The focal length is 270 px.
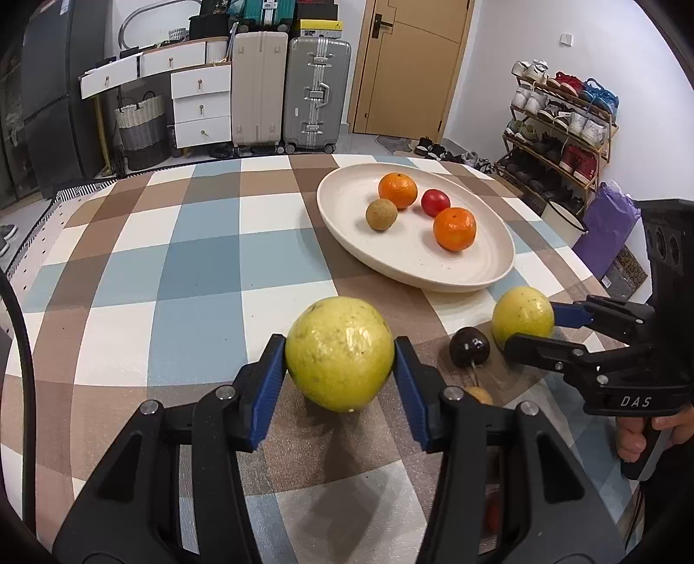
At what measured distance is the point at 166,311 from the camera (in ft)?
0.500

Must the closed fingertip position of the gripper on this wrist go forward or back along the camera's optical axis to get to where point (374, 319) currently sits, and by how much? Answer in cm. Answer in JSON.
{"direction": "back", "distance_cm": 2.1}

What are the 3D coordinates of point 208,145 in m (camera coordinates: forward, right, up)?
(1.373, -0.809, 0.774)

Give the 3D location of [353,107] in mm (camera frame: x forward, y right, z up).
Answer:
(1817, 108, 1292)

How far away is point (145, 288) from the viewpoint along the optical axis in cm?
16.2

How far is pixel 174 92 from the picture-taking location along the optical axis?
0.993 meters

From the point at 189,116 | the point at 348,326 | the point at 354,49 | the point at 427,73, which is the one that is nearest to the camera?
the point at 348,326

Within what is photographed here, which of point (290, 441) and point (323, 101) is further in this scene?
point (323, 101)

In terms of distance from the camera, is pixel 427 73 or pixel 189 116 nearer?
pixel 189 116

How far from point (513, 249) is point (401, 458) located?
0.203 meters

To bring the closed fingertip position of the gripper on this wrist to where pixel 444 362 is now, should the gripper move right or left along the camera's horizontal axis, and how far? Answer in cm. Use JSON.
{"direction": "right", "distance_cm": 6.8}

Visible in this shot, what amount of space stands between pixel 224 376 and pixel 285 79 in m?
1.538

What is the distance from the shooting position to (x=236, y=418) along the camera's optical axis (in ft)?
0.224

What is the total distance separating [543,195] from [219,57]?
1934 mm

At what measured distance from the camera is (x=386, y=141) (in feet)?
6.389

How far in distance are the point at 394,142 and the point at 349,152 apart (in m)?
0.564

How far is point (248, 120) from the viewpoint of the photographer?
128.2 centimetres

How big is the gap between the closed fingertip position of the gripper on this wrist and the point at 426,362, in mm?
64

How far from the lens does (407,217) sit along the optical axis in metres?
0.263

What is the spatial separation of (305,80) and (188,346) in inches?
59.42

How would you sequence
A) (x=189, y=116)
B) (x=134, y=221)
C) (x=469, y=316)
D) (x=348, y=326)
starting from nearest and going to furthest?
(x=348, y=326) < (x=469, y=316) < (x=134, y=221) < (x=189, y=116)

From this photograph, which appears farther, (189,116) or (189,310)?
(189,116)

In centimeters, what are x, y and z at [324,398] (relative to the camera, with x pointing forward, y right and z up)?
(9.5, -0.6, -4.9)

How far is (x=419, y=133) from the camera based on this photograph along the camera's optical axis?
6.927 feet

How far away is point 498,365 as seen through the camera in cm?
15.6

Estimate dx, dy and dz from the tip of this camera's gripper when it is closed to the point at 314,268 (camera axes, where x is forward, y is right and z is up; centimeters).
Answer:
(7.0, -1.9, 3.7)

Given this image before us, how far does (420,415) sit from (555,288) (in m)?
0.268
